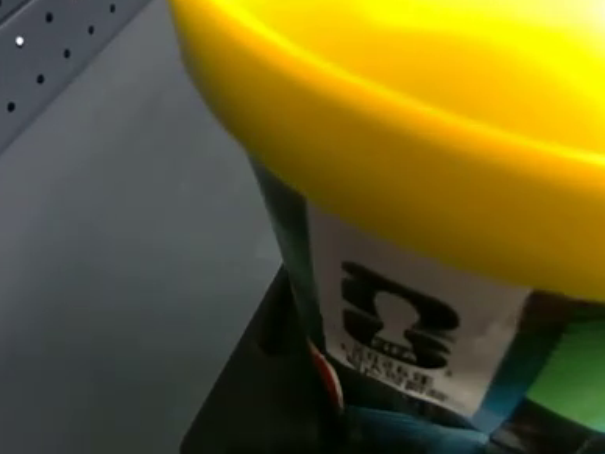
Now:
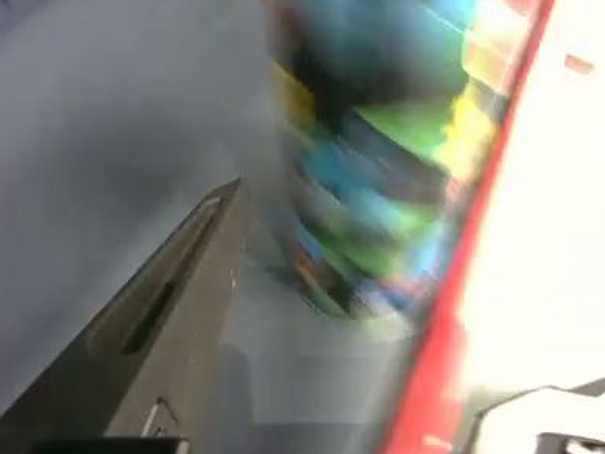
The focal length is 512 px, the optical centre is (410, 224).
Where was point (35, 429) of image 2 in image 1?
on the gripper
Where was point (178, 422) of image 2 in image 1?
on the gripper
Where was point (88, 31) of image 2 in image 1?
[46, 197]
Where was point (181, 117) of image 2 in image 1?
[170, 296]
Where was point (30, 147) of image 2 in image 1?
out of view
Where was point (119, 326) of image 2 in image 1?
on the gripper
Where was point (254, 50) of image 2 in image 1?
[242, 192]
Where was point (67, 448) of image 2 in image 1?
on the gripper
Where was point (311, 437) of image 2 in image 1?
out of view
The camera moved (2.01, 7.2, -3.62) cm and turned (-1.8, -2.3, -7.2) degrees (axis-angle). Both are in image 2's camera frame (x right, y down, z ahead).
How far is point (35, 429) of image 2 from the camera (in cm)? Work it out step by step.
In image 1: it moves with the camera, so can't triangulate
Estimated depth ≈ 6.6 cm
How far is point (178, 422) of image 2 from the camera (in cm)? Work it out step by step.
In image 1: it moves with the camera, so can't triangulate
Estimated depth ≈ 8.7 cm
